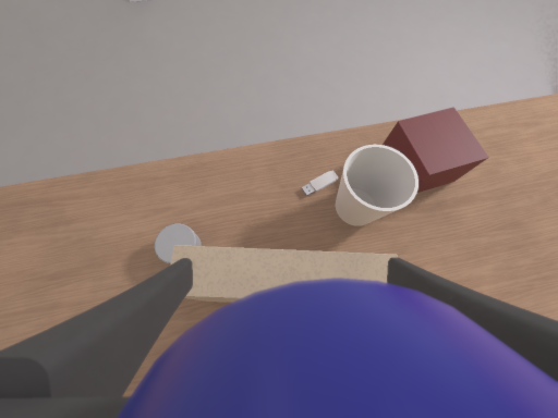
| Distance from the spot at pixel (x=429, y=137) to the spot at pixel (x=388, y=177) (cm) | 6.7 |
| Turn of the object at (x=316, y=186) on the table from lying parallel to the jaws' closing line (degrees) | 31 |
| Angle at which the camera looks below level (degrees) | 69 |
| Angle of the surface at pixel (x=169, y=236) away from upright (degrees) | 90 |
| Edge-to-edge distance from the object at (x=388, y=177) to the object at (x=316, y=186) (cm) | 1.4 |
